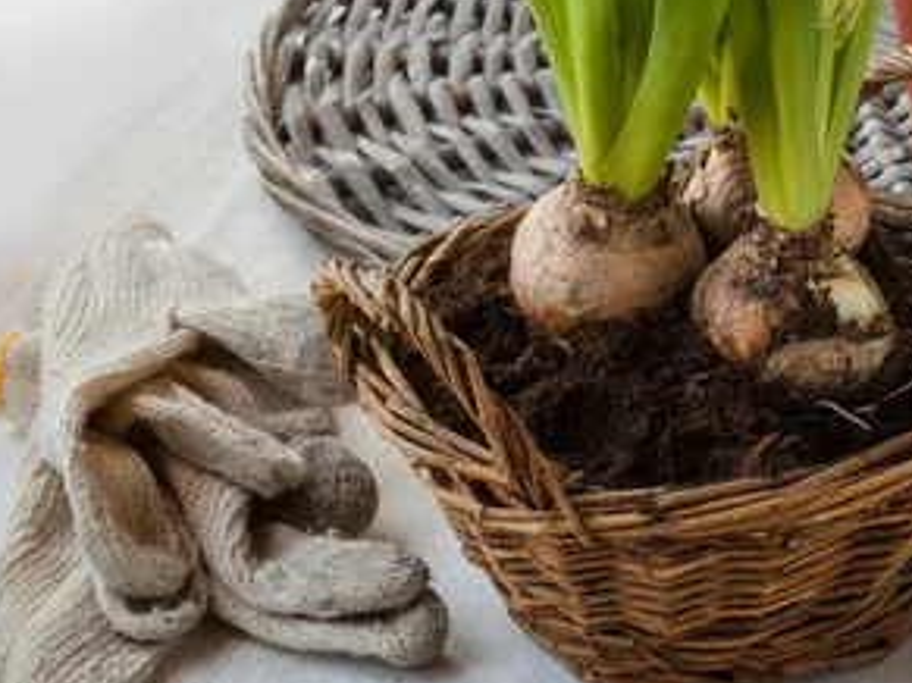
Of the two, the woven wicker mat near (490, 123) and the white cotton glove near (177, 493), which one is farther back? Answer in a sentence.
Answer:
Of the woven wicker mat near (490, 123) and the white cotton glove near (177, 493), the camera is farther from the woven wicker mat.
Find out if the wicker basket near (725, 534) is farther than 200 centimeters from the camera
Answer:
No
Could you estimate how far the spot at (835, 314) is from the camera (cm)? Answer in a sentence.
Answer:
The estimated depth of the spot at (835, 314) from the camera is 91.2 centimeters.
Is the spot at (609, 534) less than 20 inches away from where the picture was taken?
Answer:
No
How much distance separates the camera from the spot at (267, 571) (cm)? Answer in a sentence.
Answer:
The camera sees the spot at (267, 571) at a depth of 96.1 centimeters.
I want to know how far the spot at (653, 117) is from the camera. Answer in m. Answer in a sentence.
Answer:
The camera sees the spot at (653, 117) at a depth of 0.915 meters.
